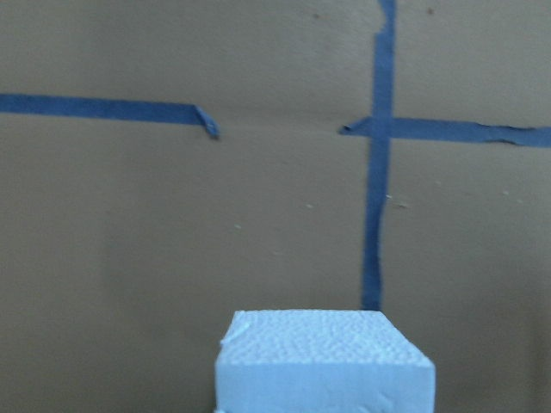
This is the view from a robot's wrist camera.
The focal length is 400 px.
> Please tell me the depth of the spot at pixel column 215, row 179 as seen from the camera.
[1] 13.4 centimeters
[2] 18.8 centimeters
2
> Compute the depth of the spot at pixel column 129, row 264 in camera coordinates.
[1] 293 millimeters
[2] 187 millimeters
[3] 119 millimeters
2
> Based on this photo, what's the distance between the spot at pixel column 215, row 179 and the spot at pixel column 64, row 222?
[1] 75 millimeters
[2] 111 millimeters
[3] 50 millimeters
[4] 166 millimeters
1
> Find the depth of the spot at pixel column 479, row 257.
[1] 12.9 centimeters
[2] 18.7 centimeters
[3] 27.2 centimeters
2
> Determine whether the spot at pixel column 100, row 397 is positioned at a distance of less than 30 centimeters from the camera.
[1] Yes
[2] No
1
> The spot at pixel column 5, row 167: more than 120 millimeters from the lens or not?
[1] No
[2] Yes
2
